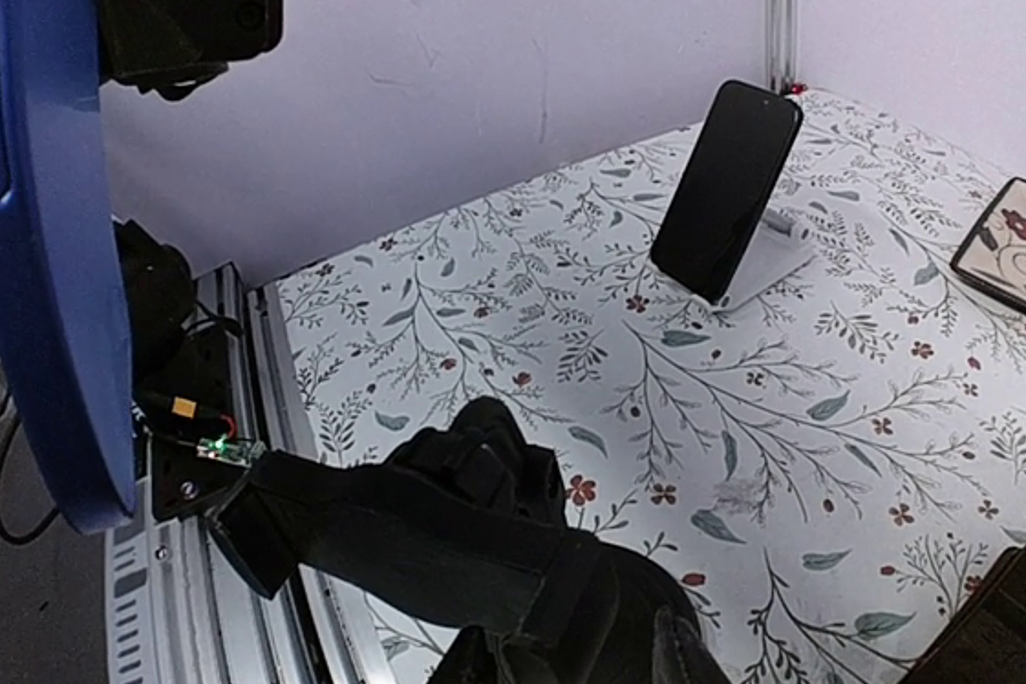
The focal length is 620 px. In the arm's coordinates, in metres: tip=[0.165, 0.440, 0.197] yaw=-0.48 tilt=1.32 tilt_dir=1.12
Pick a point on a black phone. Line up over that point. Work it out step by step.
Black phone: at (736, 163)
Spot straight below the gripper: (574, 648)
Error right in the picture ≈ 0.105 m
Error up in the picture ≈ 0.334 m
Picture right, in the arm's axes = (cos(yaw), sin(yaw)) = (cos(-0.48), sin(-0.48)) = (0.887, -0.462)
Picture up, in the arm's axes = (-sin(yaw), cos(yaw)) = (0.462, 0.887)
Move = error right * picture right + error up * picture up = 0.105 * (0.887, -0.462) + 0.334 * (0.462, 0.887) = (0.247, 0.248) m
New position = tip + move = (0.165, 0.440) + (0.247, 0.248) = (0.412, 0.688) m
Length of the move = sqrt(0.247^2 + 0.248^2) = 0.350 m
Lined up before moving (within 0.02 m)? 0.350 >= 0.02, so no
